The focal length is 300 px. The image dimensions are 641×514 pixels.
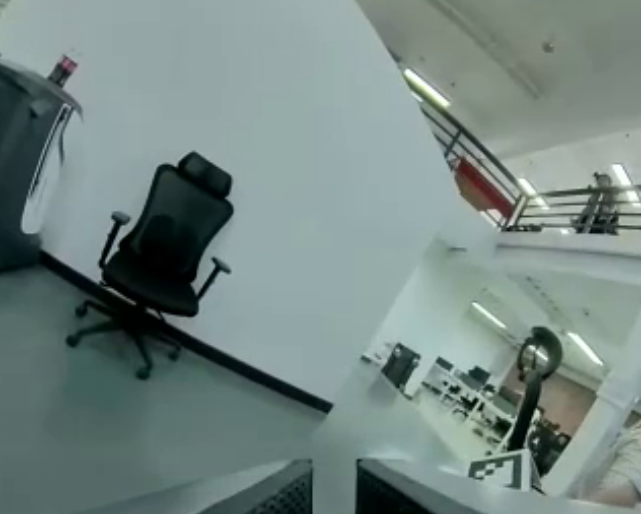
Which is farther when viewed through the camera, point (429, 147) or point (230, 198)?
point (429, 147)

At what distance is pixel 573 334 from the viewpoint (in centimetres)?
423.6

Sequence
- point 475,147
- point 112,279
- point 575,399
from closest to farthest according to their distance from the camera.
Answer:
point 112,279
point 475,147
point 575,399

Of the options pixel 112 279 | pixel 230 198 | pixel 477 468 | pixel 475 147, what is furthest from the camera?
pixel 475 147

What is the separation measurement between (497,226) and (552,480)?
351.8 cm

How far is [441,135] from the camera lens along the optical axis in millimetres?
4086

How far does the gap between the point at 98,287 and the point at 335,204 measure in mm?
1717

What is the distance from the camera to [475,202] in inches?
161.77

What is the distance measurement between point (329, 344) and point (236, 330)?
691mm

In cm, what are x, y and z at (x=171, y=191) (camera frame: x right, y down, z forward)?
(-88.1, -40.5, 174.5)

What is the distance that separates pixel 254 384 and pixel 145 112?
1986 millimetres

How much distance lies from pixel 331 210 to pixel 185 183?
953 millimetres

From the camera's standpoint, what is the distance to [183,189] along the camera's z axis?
5.848ft

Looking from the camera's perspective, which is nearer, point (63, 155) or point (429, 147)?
point (63, 155)

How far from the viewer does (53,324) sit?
1.282 metres

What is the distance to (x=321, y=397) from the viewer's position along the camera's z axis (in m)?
2.222

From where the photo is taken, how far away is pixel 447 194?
231.7cm

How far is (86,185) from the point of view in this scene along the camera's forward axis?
1.737 metres

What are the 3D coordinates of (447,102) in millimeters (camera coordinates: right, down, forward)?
(2669, -3387, 6158)

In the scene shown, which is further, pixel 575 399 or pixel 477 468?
pixel 575 399

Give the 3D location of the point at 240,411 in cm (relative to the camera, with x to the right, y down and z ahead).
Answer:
(-47.6, 88.8, 160.6)

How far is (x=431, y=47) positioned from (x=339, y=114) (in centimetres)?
502.8

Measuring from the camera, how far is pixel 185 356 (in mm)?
1858
